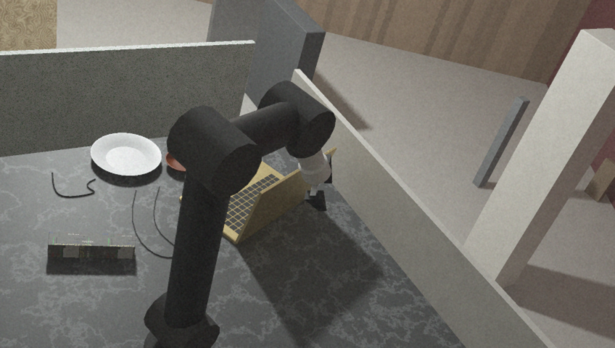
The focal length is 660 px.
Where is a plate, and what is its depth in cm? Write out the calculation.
Pixel: (125, 154)
Opposite edges: (91, 154), (160, 154)
Apparent size = 160 - 91 = 69 px
Physical size ≈ 18.4 cm
Distance from the camera = focal length × physical size / apparent size = 660 × 18.4 / 69 = 176.0 cm
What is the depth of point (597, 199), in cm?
405.1
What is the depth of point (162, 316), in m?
1.272
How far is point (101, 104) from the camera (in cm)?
210.2
